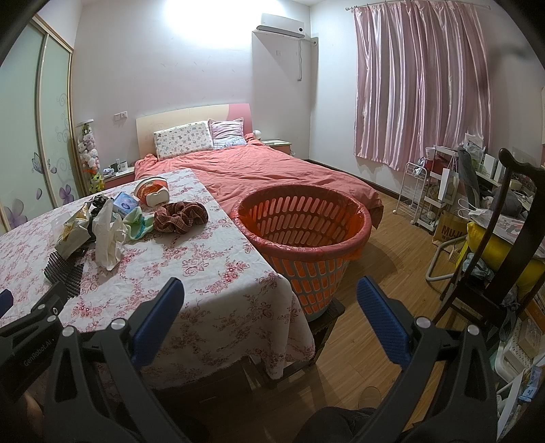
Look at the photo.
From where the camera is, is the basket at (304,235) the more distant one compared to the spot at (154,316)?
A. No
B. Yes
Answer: B. Yes
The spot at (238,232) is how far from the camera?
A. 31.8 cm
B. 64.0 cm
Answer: A. 31.8 cm
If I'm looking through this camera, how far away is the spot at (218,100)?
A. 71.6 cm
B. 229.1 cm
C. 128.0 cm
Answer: B. 229.1 cm
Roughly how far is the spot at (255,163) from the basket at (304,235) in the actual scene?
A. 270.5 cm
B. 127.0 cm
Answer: B. 127.0 cm
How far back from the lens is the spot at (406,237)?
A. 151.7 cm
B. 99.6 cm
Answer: A. 151.7 cm
